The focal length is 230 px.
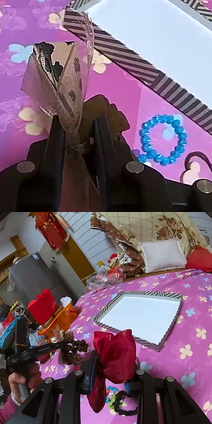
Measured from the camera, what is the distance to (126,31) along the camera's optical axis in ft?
1.103

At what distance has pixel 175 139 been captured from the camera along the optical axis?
0.899 ft

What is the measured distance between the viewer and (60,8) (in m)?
0.321

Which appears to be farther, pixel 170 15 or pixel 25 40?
pixel 170 15

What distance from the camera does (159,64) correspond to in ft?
1.067

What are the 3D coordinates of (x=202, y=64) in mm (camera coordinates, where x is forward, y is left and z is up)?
(354, -160, 62)

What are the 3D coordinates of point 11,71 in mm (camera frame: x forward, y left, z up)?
(251, 109, 38)

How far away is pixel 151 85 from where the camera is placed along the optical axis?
0.956ft

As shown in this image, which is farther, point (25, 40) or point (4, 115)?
point (25, 40)

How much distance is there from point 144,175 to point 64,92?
0.057 meters

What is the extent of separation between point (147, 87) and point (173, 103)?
4.0cm

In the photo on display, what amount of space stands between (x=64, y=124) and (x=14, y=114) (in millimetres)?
143

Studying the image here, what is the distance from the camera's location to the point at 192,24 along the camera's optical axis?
1.320 ft

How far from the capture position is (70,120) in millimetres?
109

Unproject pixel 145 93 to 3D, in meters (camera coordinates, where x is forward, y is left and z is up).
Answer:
(0.295, -0.051, 0.016)

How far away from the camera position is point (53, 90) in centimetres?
11.1

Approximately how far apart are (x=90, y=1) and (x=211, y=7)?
28.6cm

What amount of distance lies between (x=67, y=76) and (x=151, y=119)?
0.179 meters

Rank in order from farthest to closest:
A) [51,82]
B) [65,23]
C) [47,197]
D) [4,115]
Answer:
[65,23] → [4,115] → [51,82] → [47,197]

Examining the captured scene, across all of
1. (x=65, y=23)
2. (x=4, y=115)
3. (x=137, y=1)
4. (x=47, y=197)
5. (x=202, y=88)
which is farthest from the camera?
(x=137, y=1)

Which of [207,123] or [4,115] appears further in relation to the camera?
[207,123]

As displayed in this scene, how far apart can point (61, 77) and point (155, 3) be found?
0.353 metres

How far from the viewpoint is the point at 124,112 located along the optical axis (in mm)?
272
